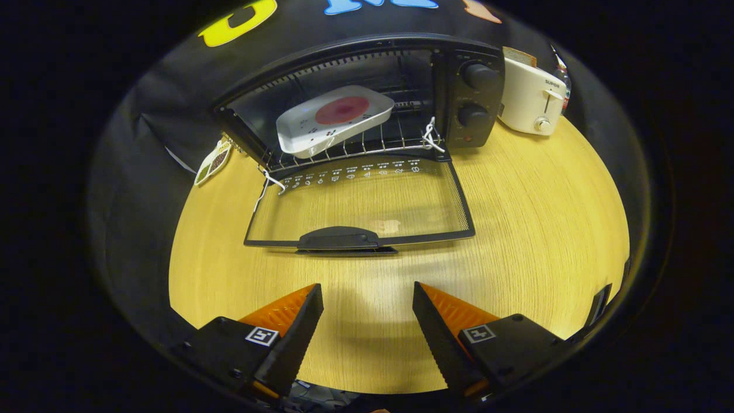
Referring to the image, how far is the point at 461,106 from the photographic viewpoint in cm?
16.3

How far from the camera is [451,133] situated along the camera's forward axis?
207 millimetres

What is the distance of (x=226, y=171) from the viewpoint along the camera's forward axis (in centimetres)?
38.0

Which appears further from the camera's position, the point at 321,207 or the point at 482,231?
the point at 321,207

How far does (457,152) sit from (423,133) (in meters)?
0.091

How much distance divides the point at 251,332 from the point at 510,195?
0.957 feet

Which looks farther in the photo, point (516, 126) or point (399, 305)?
point (516, 126)

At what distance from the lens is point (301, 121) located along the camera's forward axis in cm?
23.3

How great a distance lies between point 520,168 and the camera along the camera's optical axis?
21.4 cm

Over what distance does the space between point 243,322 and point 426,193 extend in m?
0.231

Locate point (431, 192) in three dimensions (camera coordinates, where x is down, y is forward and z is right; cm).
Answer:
(-2.1, 22.7, 7.9)

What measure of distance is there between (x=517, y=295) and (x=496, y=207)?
0.123m

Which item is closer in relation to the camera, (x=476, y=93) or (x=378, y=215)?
(x=476, y=93)

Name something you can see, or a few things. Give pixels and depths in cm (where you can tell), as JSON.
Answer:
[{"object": "white toaster", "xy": [531, 96]}, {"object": "round wooden table", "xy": [534, 230]}, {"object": "small leaf-shaped tag", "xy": [213, 163], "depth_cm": 39.4}, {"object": "black toaster oven", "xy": [476, 96], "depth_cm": 14.3}, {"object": "wire rack", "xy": [394, 143]}, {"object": "white dish", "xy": [333, 119], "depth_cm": 22.2}]

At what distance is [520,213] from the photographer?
18.2 centimetres

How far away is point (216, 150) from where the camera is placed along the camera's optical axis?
43.0 cm

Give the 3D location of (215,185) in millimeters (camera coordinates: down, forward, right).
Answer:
(-65, 368, -380)

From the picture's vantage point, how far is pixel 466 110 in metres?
0.163
